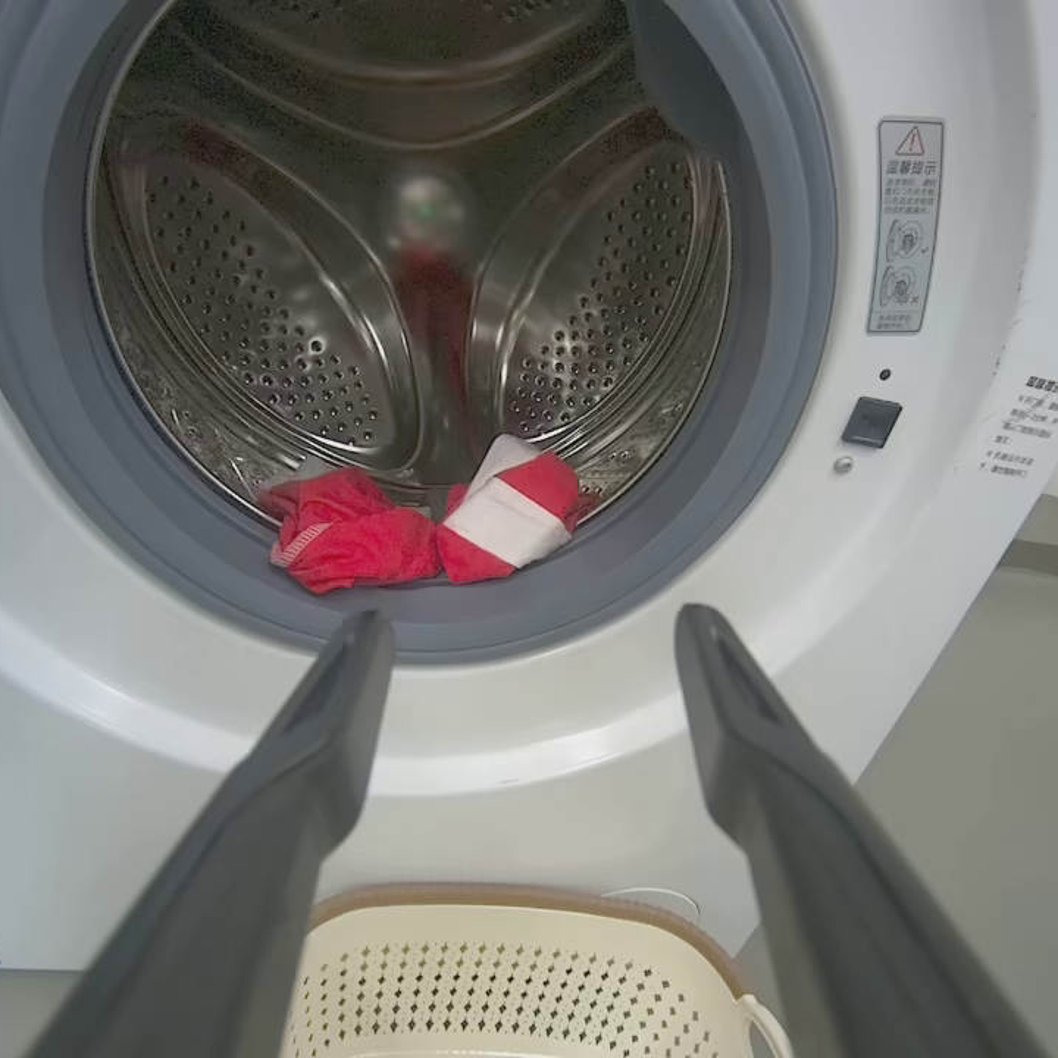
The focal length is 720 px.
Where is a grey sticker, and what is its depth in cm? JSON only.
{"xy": [905, 134], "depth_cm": 26.4}
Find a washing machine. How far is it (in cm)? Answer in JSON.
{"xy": [63, 262], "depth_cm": 27.2}
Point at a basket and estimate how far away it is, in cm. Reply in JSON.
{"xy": [448, 967], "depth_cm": 47.7}
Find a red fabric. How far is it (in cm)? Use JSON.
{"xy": [350, 541], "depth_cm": 37.9}
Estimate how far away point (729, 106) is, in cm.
25.6
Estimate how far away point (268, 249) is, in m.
0.603
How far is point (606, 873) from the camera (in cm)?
47.2
